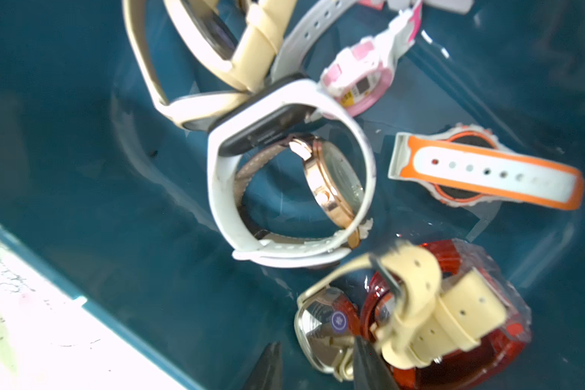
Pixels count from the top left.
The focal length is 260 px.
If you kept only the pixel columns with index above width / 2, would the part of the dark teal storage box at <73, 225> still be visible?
no
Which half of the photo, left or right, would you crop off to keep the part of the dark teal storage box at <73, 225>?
right
